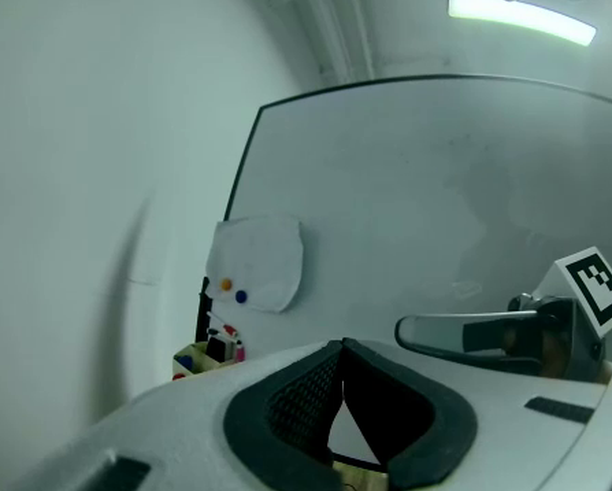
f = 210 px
- depth of the surface at (468, 157): 0.315 m
- further back: the surface at (422, 283) or the surface at (397, 198): The surface at (397, 198)
- the surface at (163, 305) range from camera: 0.789 m
- farther from lens, the surface at (215, 111) or the surface at (359, 168): The surface at (215, 111)
- line length the surface at (397, 198) to the surface at (359, 168): 0.110 m
- depth reading for the surface at (474, 120): 0.317 m
- point-to-point distance the surface at (422, 283)–the surface at (468, 157): 0.270 m
